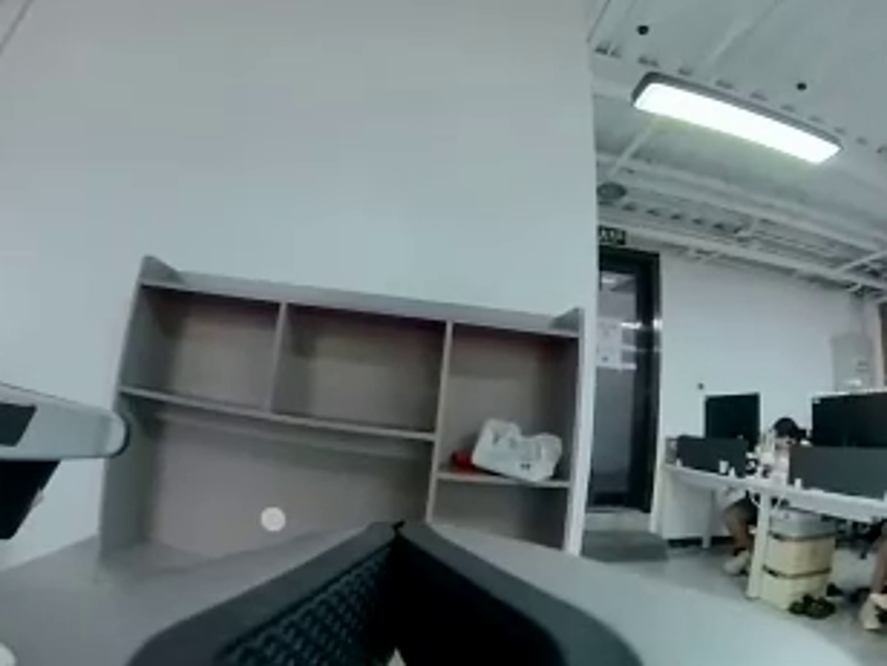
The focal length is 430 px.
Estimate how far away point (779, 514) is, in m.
2.09
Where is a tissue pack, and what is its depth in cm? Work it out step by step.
Position in the image: (516, 451)
Edges: (475, 439), (557, 464)
Size in the image = √((557 − 475)² + (464 − 439)²) = 86 px
Real size ≈ 15.9 cm
Distance = focal length × real size / size in the image = 430 × 15.9 / 86 = 79.5 cm
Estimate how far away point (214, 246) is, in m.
0.93
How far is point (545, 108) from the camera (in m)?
1.03
